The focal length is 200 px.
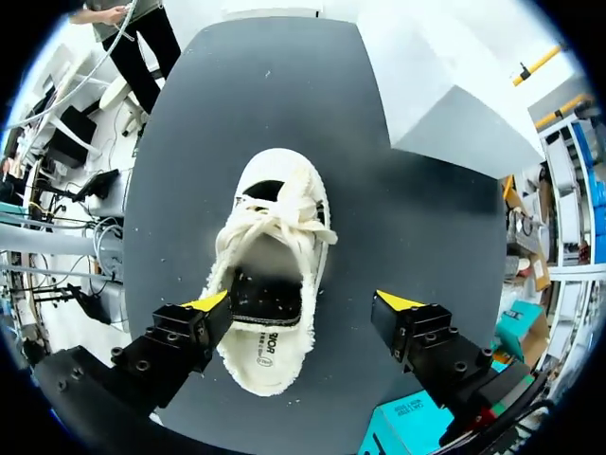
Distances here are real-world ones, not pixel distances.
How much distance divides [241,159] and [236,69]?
181 millimetres

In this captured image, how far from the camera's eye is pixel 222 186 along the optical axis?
0.221 metres

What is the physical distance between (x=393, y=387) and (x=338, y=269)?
21.9 cm

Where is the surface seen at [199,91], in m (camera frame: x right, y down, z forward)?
(-0.167, -0.214, 0.233)

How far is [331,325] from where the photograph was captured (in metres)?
0.214

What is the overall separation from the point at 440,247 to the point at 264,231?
0.240 m

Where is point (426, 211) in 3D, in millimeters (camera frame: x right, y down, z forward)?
(167, -19, 236)

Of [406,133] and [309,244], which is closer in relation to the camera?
[309,244]

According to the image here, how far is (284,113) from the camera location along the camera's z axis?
0.773 feet

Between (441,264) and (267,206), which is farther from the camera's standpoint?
(441,264)

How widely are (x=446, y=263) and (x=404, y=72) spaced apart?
0.875ft

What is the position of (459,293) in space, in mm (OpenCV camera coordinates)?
(243, 106, 229)

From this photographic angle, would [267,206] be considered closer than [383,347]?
Yes

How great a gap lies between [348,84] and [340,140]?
0.113 metres

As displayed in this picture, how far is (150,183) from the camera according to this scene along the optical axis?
0.214 metres

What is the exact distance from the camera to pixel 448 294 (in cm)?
22.7

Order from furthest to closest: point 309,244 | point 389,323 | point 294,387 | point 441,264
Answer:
point 441,264 > point 294,387 > point 309,244 > point 389,323

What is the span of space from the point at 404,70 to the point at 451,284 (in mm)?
304

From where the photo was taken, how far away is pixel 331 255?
0.728ft

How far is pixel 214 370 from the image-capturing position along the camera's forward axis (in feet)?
0.633

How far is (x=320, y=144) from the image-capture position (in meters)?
0.234

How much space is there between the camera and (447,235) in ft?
0.774

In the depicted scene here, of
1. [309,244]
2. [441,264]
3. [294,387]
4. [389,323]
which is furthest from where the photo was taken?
[441,264]
